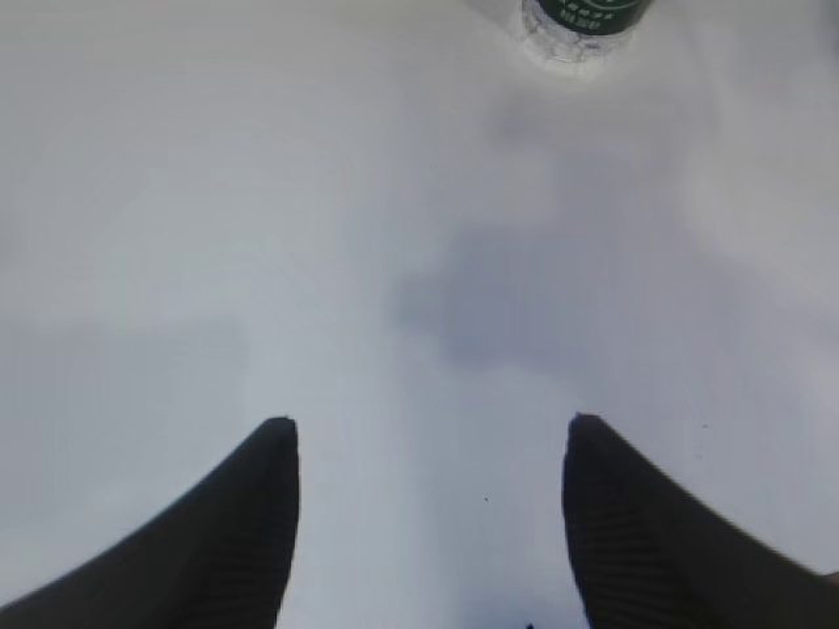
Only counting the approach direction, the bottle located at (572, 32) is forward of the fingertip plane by 0.23 metres.
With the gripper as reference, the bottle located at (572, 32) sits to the right.
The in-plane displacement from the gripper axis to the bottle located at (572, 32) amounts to 0.07 metres to the right and 0.08 metres up.
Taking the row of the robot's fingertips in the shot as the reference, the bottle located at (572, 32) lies above it.
